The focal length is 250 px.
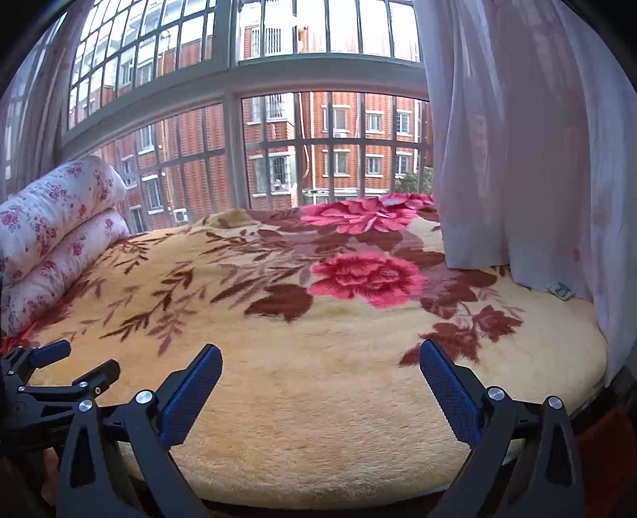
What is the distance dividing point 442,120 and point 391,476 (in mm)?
593

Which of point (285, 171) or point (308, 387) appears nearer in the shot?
point (308, 387)

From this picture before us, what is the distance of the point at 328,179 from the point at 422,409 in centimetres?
76.8

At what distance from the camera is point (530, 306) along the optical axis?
1.039 feet

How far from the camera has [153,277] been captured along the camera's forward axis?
434 mm

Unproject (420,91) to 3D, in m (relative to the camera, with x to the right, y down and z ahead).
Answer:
(0.294, -0.549, 0.526)

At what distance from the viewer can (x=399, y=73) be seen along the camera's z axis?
496mm

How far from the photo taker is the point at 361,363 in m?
0.252

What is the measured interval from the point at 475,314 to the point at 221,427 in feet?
1.191

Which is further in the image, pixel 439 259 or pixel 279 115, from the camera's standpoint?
pixel 279 115

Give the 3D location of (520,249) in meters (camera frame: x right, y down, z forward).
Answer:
(0.436, -0.059, 0.403)

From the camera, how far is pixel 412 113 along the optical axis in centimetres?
67.2

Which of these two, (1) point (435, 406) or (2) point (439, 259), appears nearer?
(1) point (435, 406)

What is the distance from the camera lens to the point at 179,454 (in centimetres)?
14.6

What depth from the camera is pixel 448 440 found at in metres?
0.152

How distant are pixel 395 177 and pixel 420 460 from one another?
0.846 meters

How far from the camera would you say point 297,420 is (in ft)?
0.611
